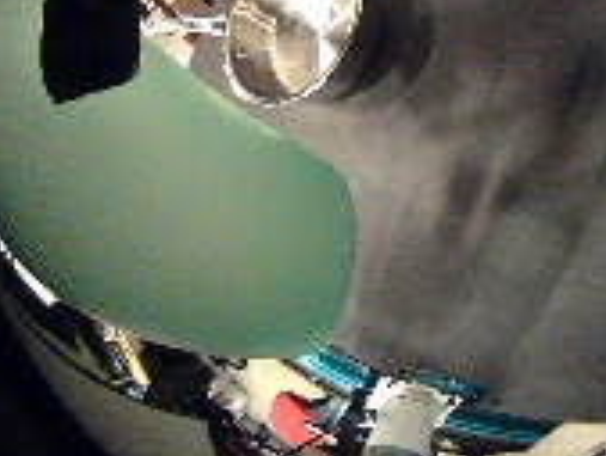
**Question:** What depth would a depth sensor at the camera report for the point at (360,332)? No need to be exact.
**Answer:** 0.40 meters

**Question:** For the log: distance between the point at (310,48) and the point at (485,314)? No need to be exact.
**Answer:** 0.38 meters

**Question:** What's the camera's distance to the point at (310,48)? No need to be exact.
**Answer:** 0.30 meters

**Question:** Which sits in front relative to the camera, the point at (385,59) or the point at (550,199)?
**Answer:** the point at (550,199)

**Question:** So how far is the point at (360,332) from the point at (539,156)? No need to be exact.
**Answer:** 0.32 meters

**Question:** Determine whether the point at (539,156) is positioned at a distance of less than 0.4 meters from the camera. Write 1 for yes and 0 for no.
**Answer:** 1

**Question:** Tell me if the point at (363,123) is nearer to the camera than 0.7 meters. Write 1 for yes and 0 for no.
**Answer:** 1

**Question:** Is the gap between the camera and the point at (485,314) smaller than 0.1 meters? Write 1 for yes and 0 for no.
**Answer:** 0

